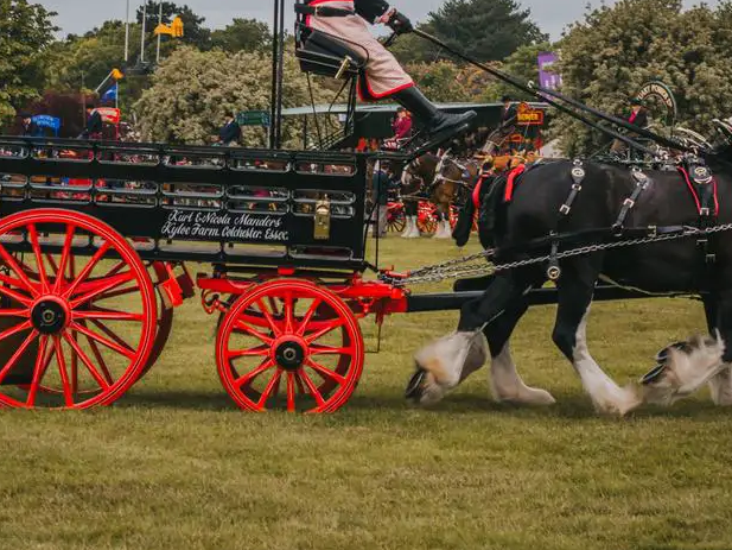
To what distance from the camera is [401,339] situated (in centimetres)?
1636

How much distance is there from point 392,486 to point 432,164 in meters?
26.1

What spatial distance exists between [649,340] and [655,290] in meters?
4.66

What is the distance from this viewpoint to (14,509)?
789 centimetres

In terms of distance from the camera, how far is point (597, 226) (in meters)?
11.2

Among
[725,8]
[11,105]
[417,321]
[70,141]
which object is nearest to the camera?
[70,141]

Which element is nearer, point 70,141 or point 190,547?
point 190,547

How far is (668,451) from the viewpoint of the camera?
974 centimetres

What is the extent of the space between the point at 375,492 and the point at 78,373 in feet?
18.0

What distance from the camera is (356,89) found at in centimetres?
1102

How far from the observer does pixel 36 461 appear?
9.09m

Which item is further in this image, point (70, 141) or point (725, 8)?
point (725, 8)

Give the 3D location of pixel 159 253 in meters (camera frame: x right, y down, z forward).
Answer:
(-1.41, -0.15, 11.10)

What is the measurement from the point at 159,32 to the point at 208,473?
1400cm

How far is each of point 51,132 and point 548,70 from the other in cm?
3964

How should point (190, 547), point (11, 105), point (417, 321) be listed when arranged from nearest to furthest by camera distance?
point (190, 547) → point (417, 321) → point (11, 105)

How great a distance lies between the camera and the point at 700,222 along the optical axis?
11251 mm

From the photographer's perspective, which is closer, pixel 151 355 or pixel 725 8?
pixel 151 355

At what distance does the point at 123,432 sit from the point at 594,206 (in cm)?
357

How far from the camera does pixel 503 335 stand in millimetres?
11731

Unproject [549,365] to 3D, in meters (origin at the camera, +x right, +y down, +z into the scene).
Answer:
(1.57, 0.77, 14.03)

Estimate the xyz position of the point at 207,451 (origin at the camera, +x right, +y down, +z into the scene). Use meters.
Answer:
(-0.92, 1.02, 9.47)

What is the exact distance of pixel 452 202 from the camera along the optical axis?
3402cm
